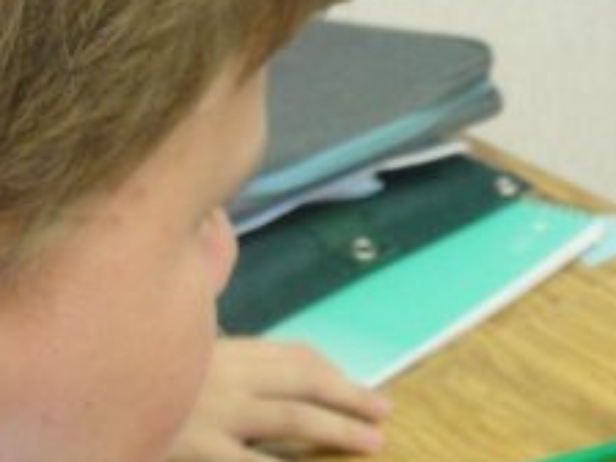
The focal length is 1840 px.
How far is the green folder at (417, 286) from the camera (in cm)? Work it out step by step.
Opposite edges: (326, 359), (590, 214)
Real size ≈ 17.8 cm
Size in pixels = √((590 − 326)² + (359 − 214)²) = 301 px
Distance from the camera = focal length × real size ÷ size in pixels = 1840 × 17.8 ÷ 301 = 108.8 cm
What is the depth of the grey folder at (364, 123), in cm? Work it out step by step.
Opposite edges: (231, 208), (494, 87)
Real size ≈ 18.7 cm
Size in pixels = √((494 − 231)² + (208 − 87)²) = 289 px
Distance from the camera = focal length × real size ÷ size in pixels = 1840 × 18.7 ÷ 289 = 119.1 cm
